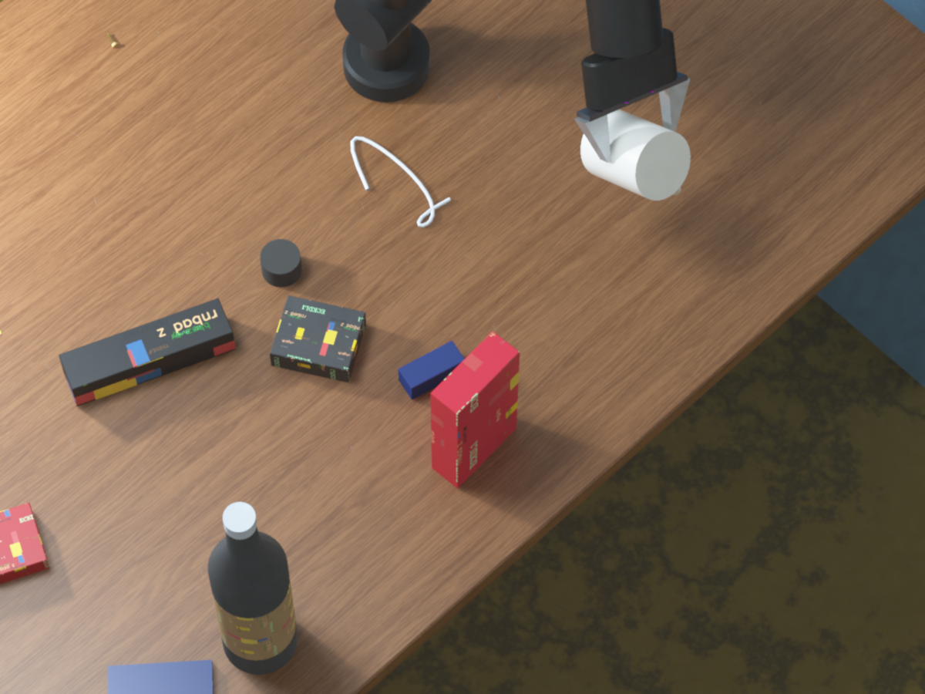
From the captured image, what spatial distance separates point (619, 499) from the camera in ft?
11.662

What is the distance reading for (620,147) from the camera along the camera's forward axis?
2765 millimetres

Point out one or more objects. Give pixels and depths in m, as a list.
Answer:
- box [317,338]: 2.853 m
- bottle [252,594]: 2.537 m

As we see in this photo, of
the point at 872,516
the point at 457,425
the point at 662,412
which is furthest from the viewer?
the point at 872,516

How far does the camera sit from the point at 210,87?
3035 mm

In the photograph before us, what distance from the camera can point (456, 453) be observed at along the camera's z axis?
2729 millimetres

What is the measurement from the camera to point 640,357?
2.877 m

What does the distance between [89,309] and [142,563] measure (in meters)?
0.305

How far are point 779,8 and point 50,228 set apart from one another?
2.834 ft

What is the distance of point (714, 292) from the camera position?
9.559 ft

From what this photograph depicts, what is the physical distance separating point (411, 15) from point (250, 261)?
0.318 meters

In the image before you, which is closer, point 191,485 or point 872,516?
point 191,485

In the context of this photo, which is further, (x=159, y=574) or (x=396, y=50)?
(x=396, y=50)

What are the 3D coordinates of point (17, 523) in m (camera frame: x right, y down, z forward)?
(-0.455, 0.181, 2.760)

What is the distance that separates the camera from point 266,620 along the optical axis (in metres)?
2.589

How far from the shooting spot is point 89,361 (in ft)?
9.276

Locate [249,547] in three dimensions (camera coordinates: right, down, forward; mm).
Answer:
(-196, 185, 2489)

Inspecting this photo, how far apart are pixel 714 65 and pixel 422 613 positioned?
2.430 feet
